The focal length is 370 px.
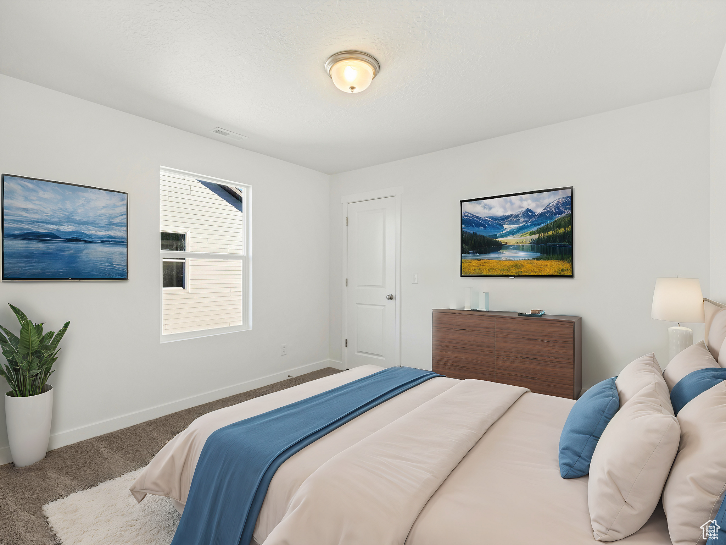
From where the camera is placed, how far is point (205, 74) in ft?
8.14

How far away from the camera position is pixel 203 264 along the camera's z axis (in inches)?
148

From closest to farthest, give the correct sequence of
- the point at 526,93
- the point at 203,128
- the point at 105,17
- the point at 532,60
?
the point at 105,17, the point at 532,60, the point at 526,93, the point at 203,128

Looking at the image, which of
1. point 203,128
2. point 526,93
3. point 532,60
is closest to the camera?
point 532,60

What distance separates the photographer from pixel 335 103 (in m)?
2.92

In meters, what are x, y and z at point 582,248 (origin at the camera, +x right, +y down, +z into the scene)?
(1.93, -0.21, 3.24)

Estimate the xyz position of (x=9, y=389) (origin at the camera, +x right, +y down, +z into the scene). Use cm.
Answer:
(-246, 81, 255)

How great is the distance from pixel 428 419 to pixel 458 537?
2.13 ft

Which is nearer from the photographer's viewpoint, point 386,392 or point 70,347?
point 386,392

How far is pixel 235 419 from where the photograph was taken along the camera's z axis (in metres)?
1.78

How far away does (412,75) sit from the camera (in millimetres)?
2500

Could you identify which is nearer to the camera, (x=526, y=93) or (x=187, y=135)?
(x=526, y=93)

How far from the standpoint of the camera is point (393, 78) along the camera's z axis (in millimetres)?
2541

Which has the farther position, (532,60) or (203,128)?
(203,128)

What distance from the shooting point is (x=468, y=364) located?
3.46 m

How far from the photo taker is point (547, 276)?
11.2 ft

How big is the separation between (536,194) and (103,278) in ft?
12.6

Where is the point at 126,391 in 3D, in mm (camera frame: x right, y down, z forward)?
(-1990, 997, 3096)

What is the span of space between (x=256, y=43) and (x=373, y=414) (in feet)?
7.14

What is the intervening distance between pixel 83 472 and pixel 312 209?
3.44 meters

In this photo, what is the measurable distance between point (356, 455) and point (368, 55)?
2.20 meters

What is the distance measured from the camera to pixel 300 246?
4.65 metres

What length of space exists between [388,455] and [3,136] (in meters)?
3.23
